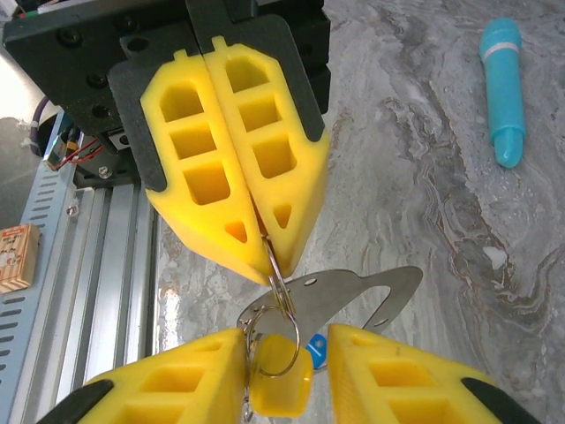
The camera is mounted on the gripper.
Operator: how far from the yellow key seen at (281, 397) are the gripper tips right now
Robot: 15 millimetres
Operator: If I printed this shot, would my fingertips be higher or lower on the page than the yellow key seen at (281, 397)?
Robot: higher
